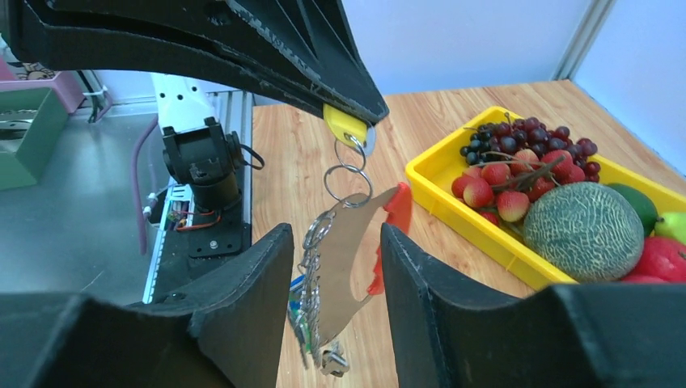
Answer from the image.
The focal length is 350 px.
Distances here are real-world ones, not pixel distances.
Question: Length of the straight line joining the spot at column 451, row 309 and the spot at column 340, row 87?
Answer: about 4 inches

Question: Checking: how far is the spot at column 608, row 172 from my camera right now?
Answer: about 20 inches

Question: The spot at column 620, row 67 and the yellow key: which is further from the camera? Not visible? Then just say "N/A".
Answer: the spot at column 620, row 67

